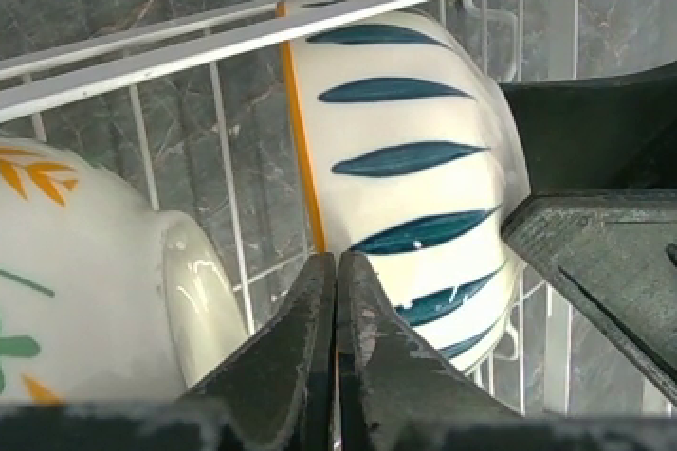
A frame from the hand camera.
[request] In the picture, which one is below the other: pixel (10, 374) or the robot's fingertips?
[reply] In the picture, pixel (10, 374) is below the robot's fingertips.
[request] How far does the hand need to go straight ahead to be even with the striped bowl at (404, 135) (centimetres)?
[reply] 2.5 cm more.
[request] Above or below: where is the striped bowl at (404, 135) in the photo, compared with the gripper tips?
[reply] In the photo, the striped bowl at (404, 135) is above the gripper tips.
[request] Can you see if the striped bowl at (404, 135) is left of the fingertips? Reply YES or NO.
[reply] NO
